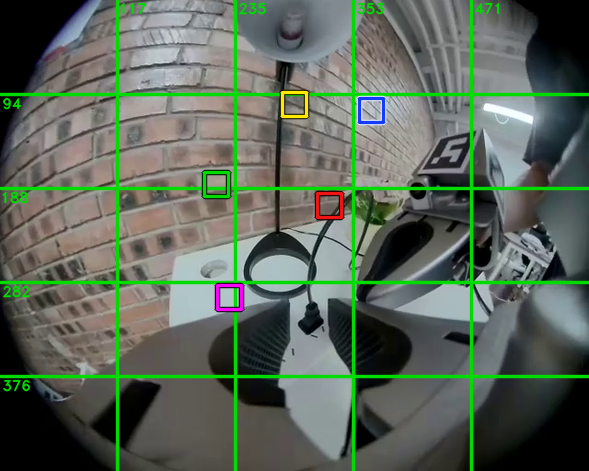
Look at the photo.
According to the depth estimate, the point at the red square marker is 21.1 in from the camera.
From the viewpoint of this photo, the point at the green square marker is 10.7 in away.
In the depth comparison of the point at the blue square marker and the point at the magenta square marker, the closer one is the point at the magenta square marker.
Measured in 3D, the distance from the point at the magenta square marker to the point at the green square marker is 9.4 in.
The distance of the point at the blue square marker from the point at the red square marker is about 20.6 in.
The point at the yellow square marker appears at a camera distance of 11.9 in.
